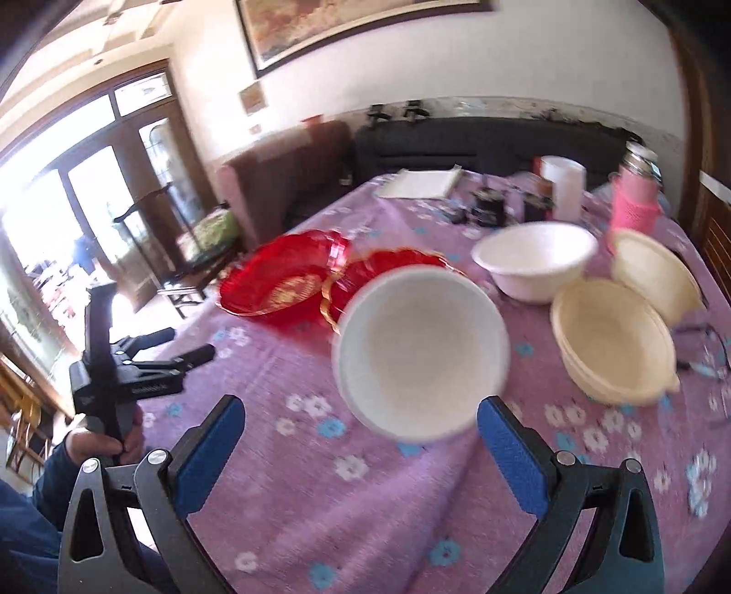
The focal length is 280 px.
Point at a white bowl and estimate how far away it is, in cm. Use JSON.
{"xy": [422, 345], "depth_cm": 21.8}
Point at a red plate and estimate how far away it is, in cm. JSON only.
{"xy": [285, 273], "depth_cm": 44.7}
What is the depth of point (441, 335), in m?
0.217
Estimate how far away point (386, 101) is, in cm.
144.5
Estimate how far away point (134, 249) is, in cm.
223.1
